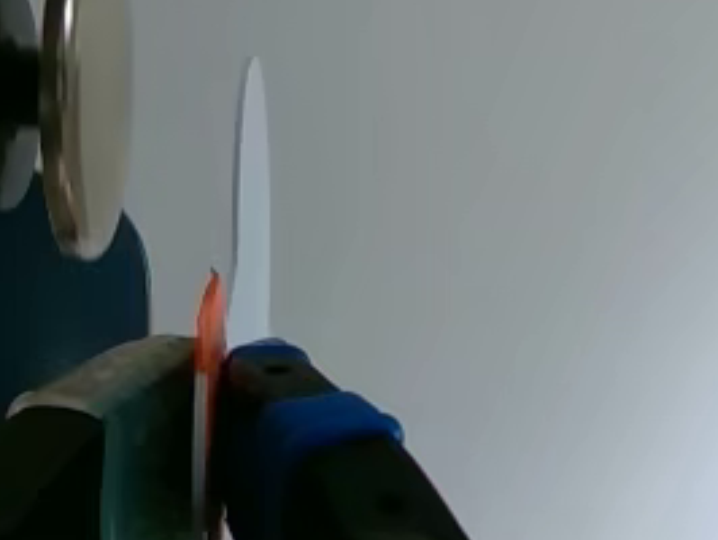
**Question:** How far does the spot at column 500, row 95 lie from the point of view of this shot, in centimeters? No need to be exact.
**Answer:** 118 cm

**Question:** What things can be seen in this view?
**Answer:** A white pointed blade-like shape, a thin orange-tipped piece, dark gripper fingers with blue bands, a round disc with a shiny rim, and a dark blue rounded object against a pale grey surface.

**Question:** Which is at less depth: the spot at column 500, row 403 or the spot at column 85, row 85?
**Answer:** the spot at column 85, row 85

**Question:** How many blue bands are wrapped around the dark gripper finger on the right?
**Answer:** Two blue bands

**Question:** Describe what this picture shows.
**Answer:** A dark gripper at the bottom of the view is next to a thin orange-tipped piece and a long white pointed shape, with a shiny-rimmed disc and a dark blue object at the left, all against a plain grey surface.

